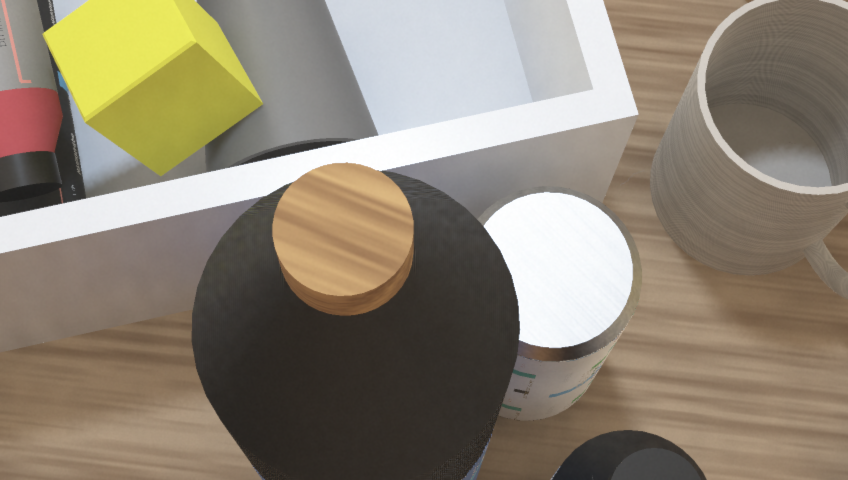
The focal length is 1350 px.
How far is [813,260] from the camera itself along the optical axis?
0.583 meters

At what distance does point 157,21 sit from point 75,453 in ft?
0.643

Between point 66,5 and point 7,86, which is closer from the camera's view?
point 7,86

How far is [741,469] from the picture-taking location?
22.91 inches

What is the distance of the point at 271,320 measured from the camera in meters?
0.316

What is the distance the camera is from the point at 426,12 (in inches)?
25.40

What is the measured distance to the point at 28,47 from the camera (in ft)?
1.747

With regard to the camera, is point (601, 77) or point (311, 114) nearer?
point (601, 77)

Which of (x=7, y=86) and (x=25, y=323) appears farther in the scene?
(x=25, y=323)

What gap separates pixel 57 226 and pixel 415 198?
0.193m

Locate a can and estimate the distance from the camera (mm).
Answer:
(563, 292), 479 mm

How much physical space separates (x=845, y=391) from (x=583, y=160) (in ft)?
0.547

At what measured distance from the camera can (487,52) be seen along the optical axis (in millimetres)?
639

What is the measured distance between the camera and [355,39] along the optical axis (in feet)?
2.100

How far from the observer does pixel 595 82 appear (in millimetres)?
507

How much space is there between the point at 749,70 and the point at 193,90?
9.69 inches

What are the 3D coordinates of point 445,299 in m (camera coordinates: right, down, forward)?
(0.005, 0.014, 0.322)

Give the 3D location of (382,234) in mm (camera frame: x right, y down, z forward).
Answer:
(-9, -1, 285)
